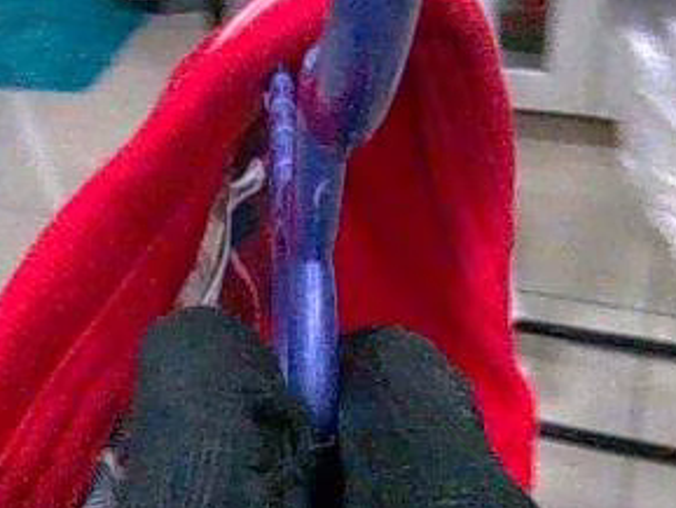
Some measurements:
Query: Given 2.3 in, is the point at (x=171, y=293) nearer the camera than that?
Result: No
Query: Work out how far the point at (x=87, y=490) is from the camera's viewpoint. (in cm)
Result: Around 12 cm
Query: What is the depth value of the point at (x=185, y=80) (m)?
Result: Around 0.12 m
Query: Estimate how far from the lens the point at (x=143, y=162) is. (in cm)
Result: Around 12 cm
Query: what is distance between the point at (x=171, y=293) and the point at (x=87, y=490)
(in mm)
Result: Around 28 mm
